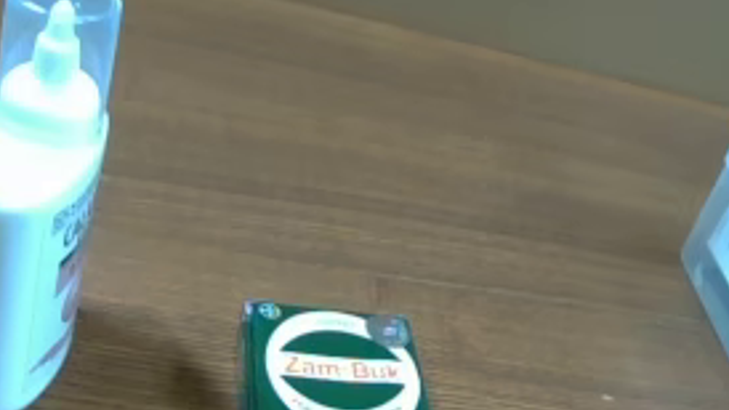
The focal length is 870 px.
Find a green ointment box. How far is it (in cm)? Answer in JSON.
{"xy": [333, 379], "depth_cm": 29.5}
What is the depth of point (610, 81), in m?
0.670
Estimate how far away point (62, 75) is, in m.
0.223
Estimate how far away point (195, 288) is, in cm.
35.0
